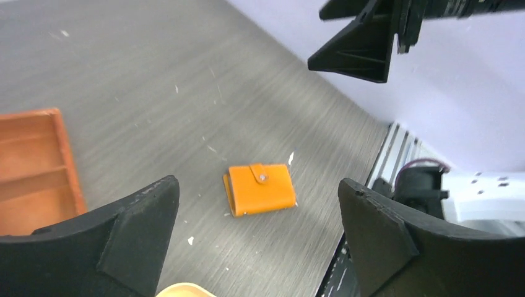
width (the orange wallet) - 78 millimeters
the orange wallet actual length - 110 millimeters
